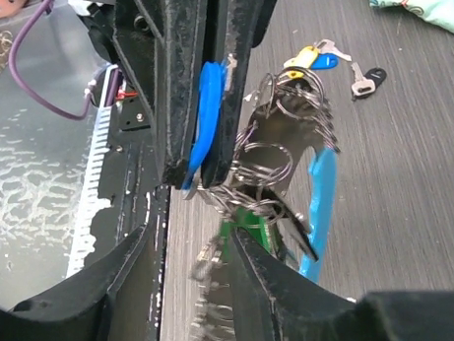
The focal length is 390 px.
> If the gripper is at the image centre, which way, left or right, must it move in the image to reach the silver key at (363, 87)?
right
> Using clock directions with 12 straight ahead, is the blue handle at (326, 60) nearer 9 o'clock or 3 o'clock for someone behind the camera facing the same way?
3 o'clock
